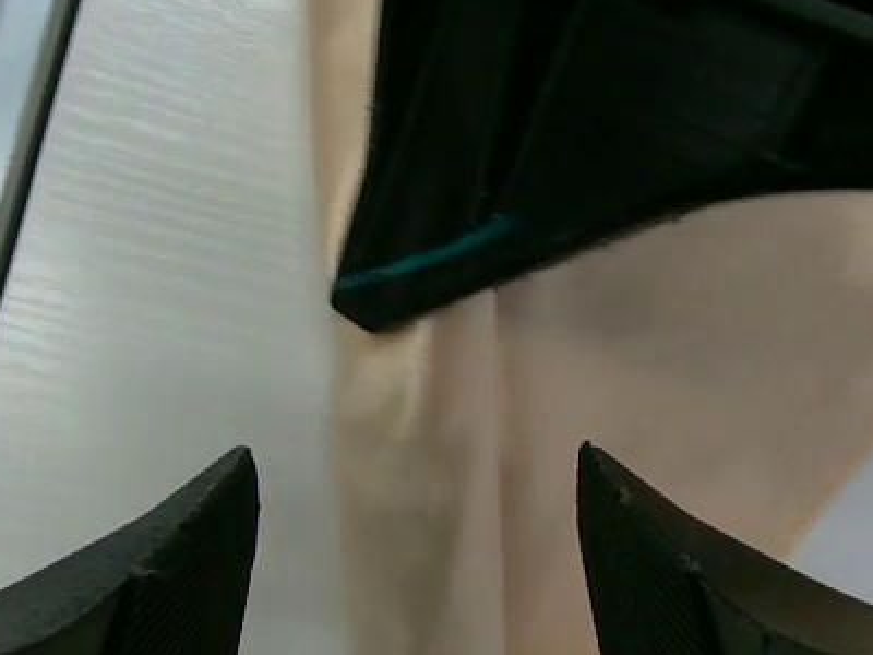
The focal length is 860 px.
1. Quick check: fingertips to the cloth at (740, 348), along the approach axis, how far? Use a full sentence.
Moving straight along its axis, the tool tip reaches the level of the cloth after 5.5 centimetres.
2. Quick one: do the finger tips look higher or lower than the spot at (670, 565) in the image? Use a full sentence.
In the image, the finger tips appear higher than the spot at (670, 565).
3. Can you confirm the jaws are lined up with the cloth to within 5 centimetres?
No.
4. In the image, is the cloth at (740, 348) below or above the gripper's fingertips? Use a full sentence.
The cloth at (740, 348) appears above the gripper's fingertips in the image.
